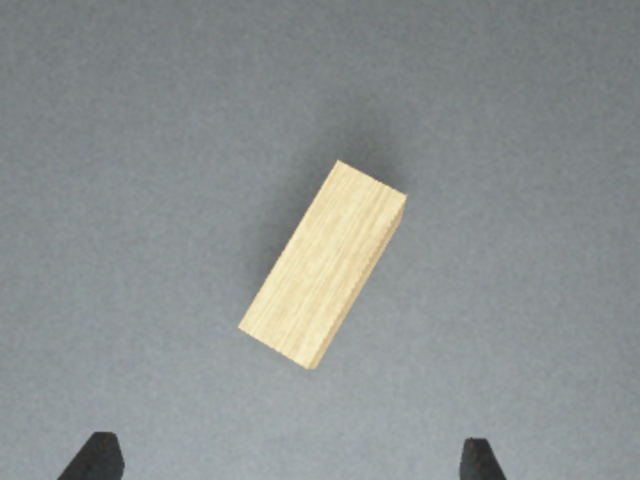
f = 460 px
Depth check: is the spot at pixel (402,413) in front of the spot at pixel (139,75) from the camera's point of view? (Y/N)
Y
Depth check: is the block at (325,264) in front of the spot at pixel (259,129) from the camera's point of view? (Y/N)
Y
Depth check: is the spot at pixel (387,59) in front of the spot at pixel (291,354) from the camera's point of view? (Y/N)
N
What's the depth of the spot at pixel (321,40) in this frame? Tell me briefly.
Roughly 27.1 cm from the viewpoint.
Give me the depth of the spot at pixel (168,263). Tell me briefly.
It's roughly 24.4 cm from the lens.
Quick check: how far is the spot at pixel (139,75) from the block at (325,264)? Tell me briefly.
They're about 16.4 cm apart.
